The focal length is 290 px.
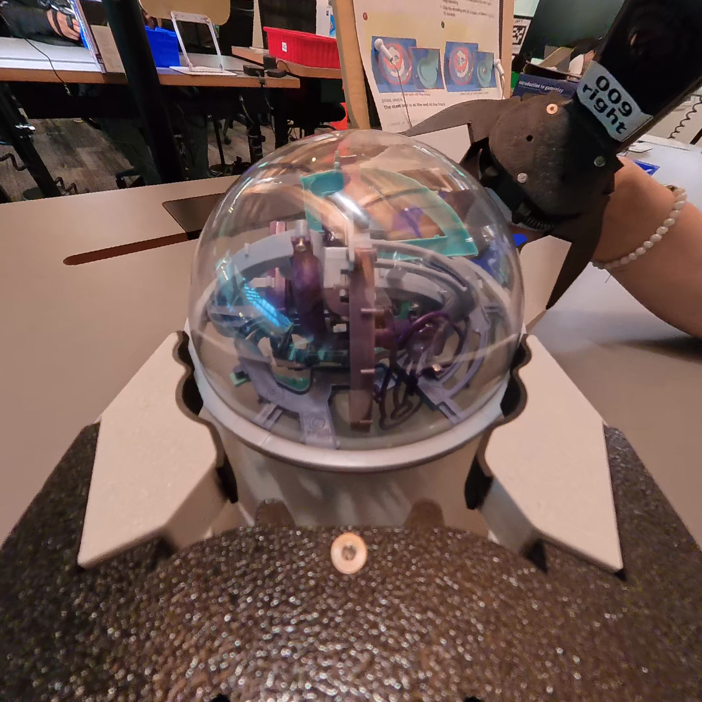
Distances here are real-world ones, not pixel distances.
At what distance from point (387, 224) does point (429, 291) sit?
0.029 meters

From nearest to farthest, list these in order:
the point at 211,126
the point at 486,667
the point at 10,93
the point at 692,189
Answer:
the point at 486,667 < the point at 692,189 < the point at 10,93 < the point at 211,126

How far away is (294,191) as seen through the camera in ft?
0.366

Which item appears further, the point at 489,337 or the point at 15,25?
the point at 15,25

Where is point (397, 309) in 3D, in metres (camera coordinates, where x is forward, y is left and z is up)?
(0.105, -0.017, 0.015)

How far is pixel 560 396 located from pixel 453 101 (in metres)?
0.494

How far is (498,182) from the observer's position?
0.587 ft

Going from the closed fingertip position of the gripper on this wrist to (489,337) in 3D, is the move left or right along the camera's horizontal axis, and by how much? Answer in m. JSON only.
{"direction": "right", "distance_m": 0.054}

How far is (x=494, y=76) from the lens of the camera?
457 mm

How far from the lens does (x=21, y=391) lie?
0.192 m

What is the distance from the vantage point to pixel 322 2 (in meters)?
1.754

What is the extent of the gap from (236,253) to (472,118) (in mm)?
166

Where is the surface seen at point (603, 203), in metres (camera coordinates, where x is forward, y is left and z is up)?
(0.168, -0.144, 0.084)

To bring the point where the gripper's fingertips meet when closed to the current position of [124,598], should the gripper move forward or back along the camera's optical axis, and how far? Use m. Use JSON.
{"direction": "back", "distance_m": 0.105}

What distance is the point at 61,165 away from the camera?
2.189 meters

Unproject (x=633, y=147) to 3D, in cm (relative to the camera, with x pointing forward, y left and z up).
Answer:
(110.9, -106.2, 76.6)

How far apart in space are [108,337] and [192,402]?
19.5cm

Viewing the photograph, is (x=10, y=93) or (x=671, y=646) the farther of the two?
(x=10, y=93)

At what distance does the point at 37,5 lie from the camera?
1.191m

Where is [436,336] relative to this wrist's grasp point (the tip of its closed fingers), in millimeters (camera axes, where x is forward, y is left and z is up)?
(-45, -31, -9)

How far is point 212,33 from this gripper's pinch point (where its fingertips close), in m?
1.724

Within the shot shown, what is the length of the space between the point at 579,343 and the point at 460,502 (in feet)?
0.707

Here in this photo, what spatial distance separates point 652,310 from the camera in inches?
10.45

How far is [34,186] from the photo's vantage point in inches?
74.31

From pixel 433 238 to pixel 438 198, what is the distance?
0.019 meters

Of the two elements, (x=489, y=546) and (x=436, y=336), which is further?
(x=436, y=336)

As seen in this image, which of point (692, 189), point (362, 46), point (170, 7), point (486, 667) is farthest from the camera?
point (170, 7)
